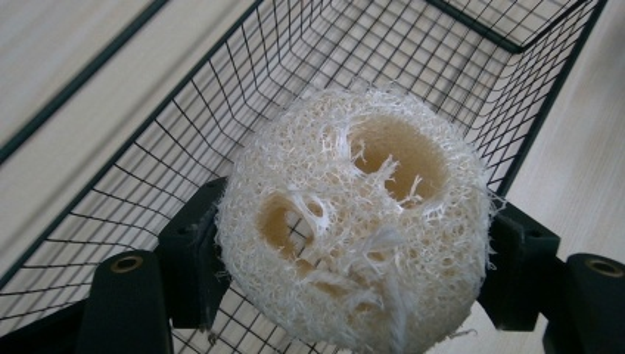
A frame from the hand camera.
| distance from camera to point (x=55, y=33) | 22.8 centimetres |
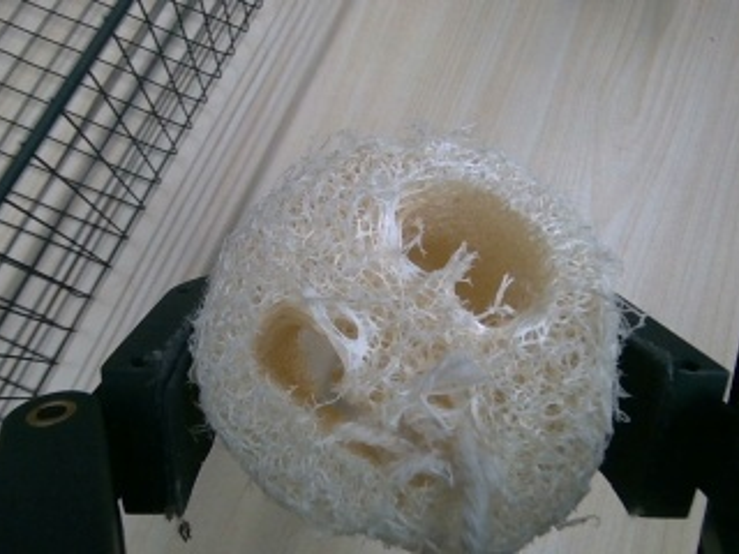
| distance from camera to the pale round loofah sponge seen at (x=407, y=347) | 6.5 centimetres |
